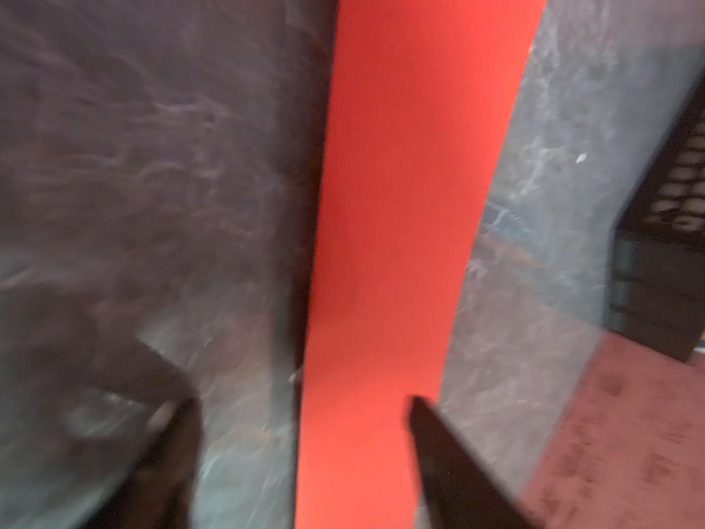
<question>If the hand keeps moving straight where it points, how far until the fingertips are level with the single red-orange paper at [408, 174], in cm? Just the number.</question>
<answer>5.3</answer>
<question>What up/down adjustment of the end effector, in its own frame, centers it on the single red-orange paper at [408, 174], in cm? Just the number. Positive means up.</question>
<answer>5.2</answer>
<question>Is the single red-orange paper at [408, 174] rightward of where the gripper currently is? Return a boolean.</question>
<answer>True</answer>
